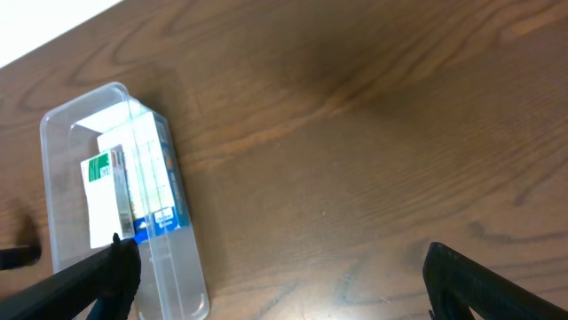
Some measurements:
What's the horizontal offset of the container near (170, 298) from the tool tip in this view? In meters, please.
0.130 meters to the left.

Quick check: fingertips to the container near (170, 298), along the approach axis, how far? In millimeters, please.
Around 164 millimeters.

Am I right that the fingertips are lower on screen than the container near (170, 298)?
No.

